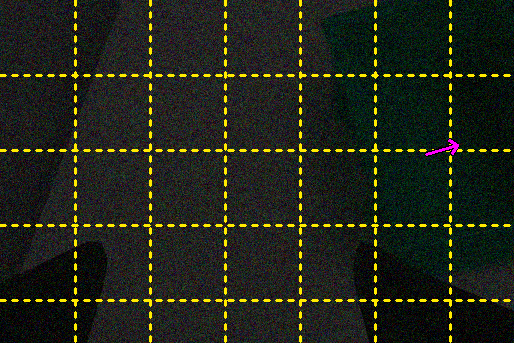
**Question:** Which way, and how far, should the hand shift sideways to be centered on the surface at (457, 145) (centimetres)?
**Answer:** right: 16

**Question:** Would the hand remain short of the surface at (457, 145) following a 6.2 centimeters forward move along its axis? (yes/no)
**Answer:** Yes

